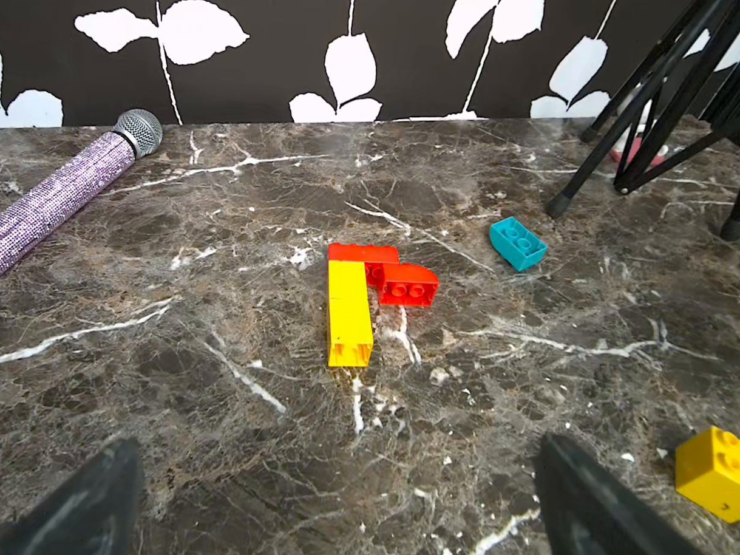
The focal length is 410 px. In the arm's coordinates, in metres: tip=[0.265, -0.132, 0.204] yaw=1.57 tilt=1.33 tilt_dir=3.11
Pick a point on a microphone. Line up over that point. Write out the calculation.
Microphone: at (20, 226)
Going straight down, the gripper lands: below the image
Gap right in the image ≈ -0.253 m
Gap up in the image ≈ 0.228 m
Image right, in the arm's axes = (cos(yaw), sin(yaw)) = (cos(1.57), sin(1.57)) = (0.001, 1.000)
Image up, in the arm's axes = (-sin(yaw), cos(yaw)) = (-1.000, 0.001)
Move = gap right × image right + gap up × image up = -0.253 × (0.001, 1.000) + 0.228 × (-1.000, 0.001) = (-0.228, -0.253) m
New position = tip + move = (0.265, -0.132) + (-0.228, -0.253) = (0.037, -0.385) m
Length of the move = √((-0.228)² + (-0.253)²) = 0.341 m
Lined up to begin with (within 0.02 m)? 0.341 ≥ 0.02, so no
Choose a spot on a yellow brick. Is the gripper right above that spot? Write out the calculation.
Yellow brick: at (720, 467)
Going straight down, the gripper lands: below the image
Gap right in the image ≈ 0.260 m
Gap up in the image ≈ 0.060 m
Image right, in the arm's axes = (cos(yaw), sin(yaw)) = (cos(1.57), sin(1.57)) = (0.001, 1.000)
Image up, in the arm's axes = (-sin(yaw), cos(yaw)) = (-1.000, 0.001)
Move = gap right × image right + gap up × image up = 0.260 × (0.001, 1.000) + 0.060 × (-1.000, 0.001) = (-0.060, 0.260) m
New position = tip + move = (0.265, -0.132) + (-0.060, 0.260) = (0.205, 0.128) m
Length of the move = √((-0.060)² + 0.260²) = 0.267 m
Lined up (within 0.02 m)? 0.267 ≥ 0.02, so no
